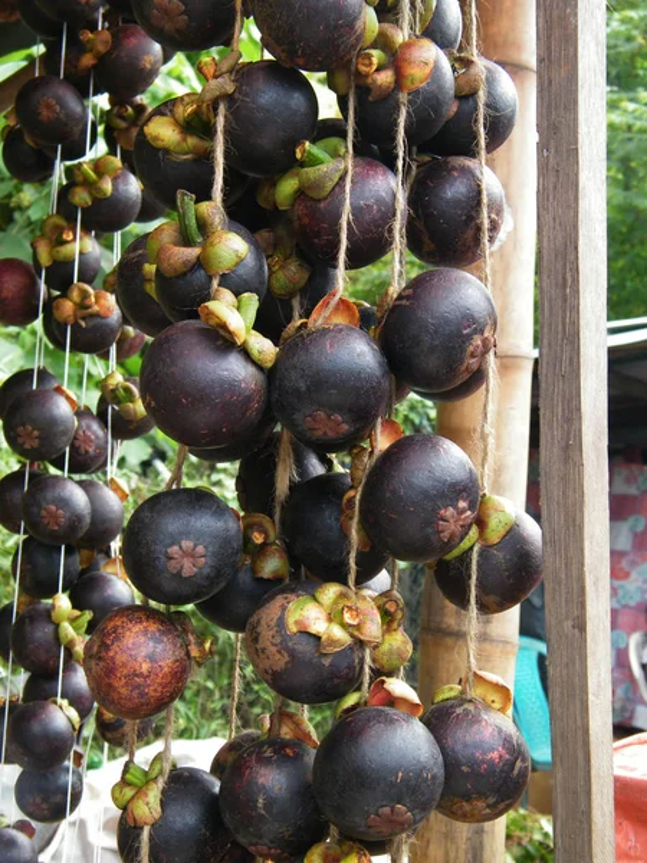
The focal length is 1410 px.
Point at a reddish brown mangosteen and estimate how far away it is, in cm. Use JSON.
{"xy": [478, 755], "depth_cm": 65.7}
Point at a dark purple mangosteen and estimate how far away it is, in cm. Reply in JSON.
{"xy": [377, 774], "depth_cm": 61.8}
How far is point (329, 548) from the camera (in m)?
0.70
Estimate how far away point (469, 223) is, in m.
0.74
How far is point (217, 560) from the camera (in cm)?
68.1
